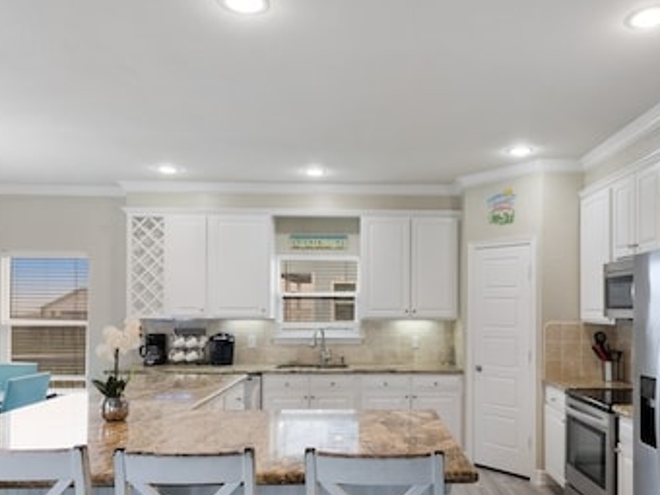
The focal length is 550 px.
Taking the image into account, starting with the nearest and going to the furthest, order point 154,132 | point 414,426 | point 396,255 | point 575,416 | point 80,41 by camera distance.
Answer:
point 414,426 < point 80,41 < point 575,416 < point 154,132 < point 396,255

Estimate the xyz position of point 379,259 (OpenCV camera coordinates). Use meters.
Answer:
(0.51, 0.13, 5.42)

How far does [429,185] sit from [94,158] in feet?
10.0

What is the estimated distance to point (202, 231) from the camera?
18.3 ft

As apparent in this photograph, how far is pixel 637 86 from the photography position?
3046 millimetres

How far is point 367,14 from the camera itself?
94.6 inches

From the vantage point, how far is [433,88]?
124 inches

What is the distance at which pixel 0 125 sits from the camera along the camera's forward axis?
4076 mm

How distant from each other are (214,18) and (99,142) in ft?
7.52

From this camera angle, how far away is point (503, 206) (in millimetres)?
4852

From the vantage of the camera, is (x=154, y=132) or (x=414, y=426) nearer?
(x=414, y=426)

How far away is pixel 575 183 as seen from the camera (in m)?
4.54

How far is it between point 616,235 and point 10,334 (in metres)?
5.92

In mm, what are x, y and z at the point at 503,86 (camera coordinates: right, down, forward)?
(982, -889, 3092)

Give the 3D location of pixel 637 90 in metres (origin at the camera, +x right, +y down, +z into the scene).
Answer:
(1.77, -0.89, 3.10)

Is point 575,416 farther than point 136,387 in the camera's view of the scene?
No

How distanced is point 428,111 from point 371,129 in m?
0.50

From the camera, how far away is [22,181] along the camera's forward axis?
19.4 feet

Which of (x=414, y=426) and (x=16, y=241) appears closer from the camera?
(x=414, y=426)

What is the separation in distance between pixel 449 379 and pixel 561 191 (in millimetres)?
1987

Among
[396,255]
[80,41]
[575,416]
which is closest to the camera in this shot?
[80,41]

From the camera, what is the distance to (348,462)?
1508 millimetres

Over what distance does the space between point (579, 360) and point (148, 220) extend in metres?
4.23
